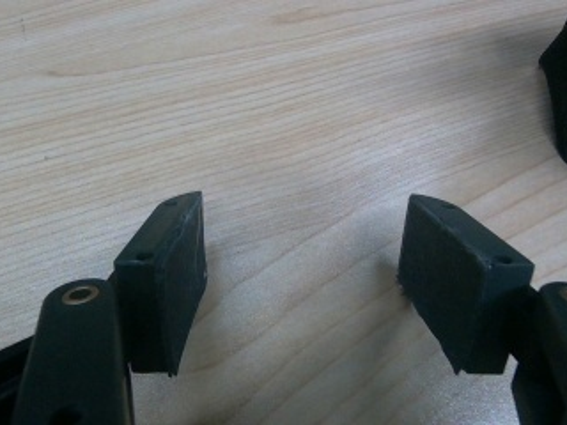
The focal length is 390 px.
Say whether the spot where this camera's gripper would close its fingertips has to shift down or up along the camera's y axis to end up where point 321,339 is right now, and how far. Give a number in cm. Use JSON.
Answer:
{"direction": "down", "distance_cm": 2.5}

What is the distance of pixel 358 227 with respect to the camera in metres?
0.115

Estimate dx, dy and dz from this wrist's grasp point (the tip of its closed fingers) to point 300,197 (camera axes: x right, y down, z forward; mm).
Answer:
(0, -12, 5)

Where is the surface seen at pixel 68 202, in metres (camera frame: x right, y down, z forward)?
(-0.066, -0.003, 0.115)

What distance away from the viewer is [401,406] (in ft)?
0.302

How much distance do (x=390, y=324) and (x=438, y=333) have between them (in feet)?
0.086

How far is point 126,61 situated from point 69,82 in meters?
0.022

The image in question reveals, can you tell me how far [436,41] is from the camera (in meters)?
0.156

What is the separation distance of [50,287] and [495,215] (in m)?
0.130

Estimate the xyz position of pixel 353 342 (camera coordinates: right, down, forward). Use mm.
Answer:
(18, 33, 99)

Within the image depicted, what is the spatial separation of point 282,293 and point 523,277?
58mm

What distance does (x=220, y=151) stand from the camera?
0.126 metres

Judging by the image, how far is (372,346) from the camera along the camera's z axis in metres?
0.098

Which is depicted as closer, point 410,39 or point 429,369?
point 429,369

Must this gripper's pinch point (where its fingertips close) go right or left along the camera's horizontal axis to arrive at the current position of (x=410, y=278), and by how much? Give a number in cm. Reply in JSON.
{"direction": "right", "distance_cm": 2.7}

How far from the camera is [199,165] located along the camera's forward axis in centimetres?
12.4

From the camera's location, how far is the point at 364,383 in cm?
9.4

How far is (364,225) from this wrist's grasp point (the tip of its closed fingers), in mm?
19

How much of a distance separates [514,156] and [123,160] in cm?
12.9

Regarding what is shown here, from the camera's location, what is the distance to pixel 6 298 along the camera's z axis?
0.330 ft

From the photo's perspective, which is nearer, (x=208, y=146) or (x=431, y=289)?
(x=431, y=289)

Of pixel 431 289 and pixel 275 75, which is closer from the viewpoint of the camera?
pixel 431 289

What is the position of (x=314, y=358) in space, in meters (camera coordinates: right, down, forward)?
(0.008, 0.037, 0.096)

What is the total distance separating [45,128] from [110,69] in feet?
0.109

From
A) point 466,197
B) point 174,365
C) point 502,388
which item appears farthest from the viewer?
point 466,197

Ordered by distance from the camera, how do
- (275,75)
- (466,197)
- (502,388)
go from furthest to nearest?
(275,75) → (466,197) → (502,388)

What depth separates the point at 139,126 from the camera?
130 mm
